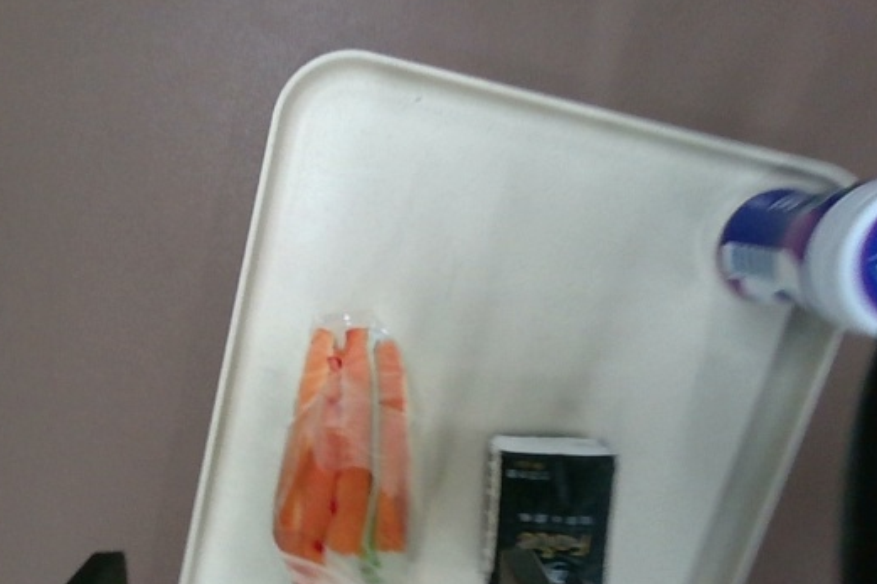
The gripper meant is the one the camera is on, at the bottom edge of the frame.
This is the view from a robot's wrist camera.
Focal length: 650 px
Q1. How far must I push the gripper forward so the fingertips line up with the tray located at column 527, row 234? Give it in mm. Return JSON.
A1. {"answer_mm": 148}

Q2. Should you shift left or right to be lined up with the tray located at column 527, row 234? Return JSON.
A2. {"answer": "right"}

